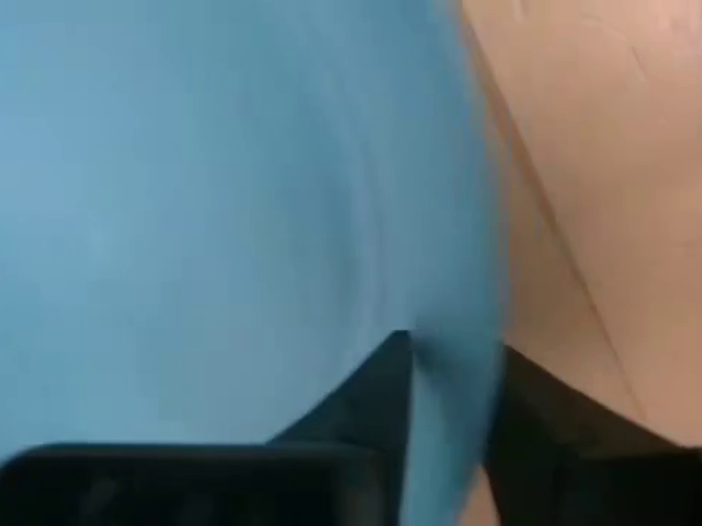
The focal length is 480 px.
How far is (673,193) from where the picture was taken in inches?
3.46

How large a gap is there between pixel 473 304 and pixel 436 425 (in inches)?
1.10

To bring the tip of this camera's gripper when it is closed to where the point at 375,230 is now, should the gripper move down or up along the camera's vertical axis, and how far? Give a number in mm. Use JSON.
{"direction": "up", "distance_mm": 27}

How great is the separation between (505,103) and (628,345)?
0.06m

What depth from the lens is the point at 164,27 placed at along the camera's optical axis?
4.72 inches

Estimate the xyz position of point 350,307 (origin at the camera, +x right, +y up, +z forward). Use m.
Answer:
(0.000, -0.011, 0.118)

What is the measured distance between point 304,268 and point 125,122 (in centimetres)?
6.1

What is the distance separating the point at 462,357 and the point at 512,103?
0.06m

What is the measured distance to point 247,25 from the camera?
0.11 m

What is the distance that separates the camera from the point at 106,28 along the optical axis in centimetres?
12.6

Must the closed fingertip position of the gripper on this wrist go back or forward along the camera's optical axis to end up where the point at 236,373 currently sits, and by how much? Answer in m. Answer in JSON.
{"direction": "forward", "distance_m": 0.028}

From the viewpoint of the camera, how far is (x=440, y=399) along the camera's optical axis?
10.2 centimetres

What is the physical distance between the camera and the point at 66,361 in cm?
15.4

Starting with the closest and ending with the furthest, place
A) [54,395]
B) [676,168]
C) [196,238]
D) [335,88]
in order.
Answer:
1. [676,168]
2. [335,88]
3. [196,238]
4. [54,395]

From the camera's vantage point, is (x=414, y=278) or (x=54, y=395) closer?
(x=414, y=278)

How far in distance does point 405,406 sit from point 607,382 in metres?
0.06

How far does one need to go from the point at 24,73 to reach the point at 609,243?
0.16m

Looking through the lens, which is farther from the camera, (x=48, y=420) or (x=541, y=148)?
(x=48, y=420)

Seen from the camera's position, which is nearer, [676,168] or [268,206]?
[676,168]

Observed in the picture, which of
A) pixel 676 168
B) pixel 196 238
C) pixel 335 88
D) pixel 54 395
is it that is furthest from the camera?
pixel 54 395

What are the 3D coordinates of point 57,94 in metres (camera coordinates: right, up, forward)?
(-0.079, 0.046, 0.135)

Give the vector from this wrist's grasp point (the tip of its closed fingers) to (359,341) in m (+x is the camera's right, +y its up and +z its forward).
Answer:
(-0.018, -0.001, 0.012)

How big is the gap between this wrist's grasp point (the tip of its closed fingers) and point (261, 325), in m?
0.05

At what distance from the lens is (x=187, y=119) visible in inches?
4.80

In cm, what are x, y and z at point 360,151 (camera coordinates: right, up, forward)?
(0.2, 2.6, 10.9)

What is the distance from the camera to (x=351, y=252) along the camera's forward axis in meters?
0.12

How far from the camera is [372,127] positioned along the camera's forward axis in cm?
10.7
